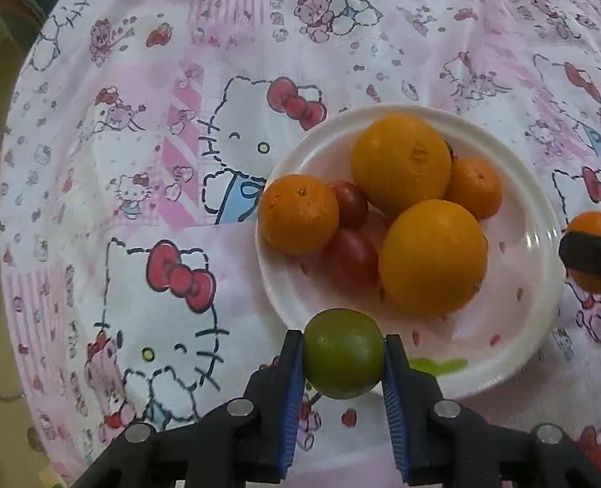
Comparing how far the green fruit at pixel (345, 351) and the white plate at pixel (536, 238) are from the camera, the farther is the white plate.
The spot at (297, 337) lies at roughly 112mm from the camera.
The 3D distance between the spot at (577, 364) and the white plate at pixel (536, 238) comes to 95mm.
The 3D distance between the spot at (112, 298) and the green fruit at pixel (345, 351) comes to 143mm.
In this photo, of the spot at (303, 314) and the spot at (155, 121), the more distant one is the spot at (155, 121).
